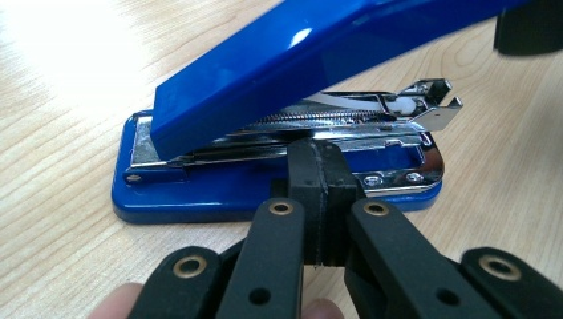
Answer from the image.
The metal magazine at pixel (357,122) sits 11.1 centimetres from the camera.
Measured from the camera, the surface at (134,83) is 14.8 centimetres away.
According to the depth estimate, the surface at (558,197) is 13.8 centimetres from the camera.
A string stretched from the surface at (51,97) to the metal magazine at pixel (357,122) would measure 14.2 centimetres.
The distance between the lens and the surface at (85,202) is 11.0 centimetres.
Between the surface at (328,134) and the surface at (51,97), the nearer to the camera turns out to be the surface at (328,134).
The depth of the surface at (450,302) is 3.8 centimetres.
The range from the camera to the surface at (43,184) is 11.2 centimetres.
